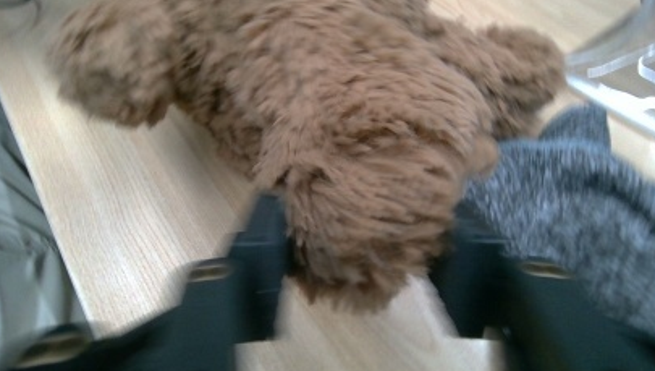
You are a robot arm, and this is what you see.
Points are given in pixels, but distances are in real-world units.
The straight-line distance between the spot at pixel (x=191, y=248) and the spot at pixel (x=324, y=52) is 12.7 cm.
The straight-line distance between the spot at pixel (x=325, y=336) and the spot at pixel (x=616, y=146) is 22.5 cm.
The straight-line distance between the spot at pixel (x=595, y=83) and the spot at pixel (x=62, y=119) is 37.7 cm.
